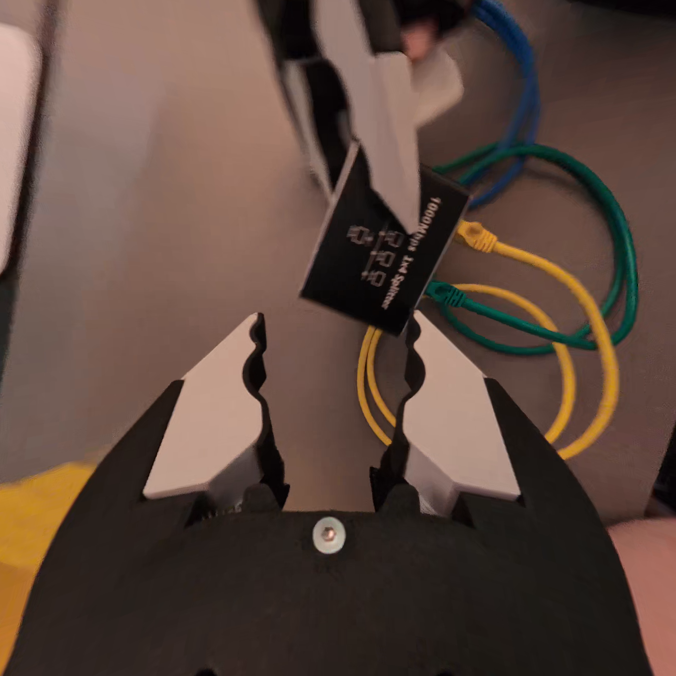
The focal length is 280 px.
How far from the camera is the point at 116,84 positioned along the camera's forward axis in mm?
243

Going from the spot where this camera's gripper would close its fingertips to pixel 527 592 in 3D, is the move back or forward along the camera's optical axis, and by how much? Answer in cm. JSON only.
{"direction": "back", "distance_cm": 10.9}

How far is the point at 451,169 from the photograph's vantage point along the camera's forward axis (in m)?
0.23

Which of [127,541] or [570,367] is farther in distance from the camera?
[570,367]

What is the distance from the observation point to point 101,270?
25.4 cm

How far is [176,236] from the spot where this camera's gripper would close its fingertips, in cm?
18.5

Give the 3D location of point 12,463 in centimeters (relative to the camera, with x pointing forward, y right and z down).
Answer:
(26.9, -30.9, 12.0)

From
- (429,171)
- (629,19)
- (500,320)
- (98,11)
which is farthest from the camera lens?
(98,11)

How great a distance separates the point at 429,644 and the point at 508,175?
278 mm

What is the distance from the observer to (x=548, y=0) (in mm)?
218

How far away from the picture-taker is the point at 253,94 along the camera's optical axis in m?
0.24

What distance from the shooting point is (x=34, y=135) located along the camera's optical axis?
0.25m

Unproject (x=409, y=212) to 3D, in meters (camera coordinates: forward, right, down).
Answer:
(0.129, 0.033, -0.057)

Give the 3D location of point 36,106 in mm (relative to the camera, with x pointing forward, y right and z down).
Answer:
(249, -265, -203)

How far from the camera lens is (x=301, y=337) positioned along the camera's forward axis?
24.6 centimetres

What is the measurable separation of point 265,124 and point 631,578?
1.414 feet

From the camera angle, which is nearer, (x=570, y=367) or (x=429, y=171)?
(x=429, y=171)

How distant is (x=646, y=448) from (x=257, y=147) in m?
0.41

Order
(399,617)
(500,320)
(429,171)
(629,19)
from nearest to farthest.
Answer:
(399,617), (429,171), (500,320), (629,19)

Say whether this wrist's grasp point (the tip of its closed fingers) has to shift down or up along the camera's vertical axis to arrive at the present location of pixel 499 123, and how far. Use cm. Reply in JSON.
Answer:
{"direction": "up", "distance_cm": 15.6}

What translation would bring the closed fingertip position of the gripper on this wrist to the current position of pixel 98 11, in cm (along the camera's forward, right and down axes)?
(8.7, -20.2, -26.2)

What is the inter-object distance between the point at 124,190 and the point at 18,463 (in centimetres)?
27.4

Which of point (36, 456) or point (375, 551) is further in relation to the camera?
point (36, 456)

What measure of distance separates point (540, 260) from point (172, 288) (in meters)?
0.28

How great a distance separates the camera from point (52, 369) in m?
0.26

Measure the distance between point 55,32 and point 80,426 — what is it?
344 mm

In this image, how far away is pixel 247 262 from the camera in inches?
9.65
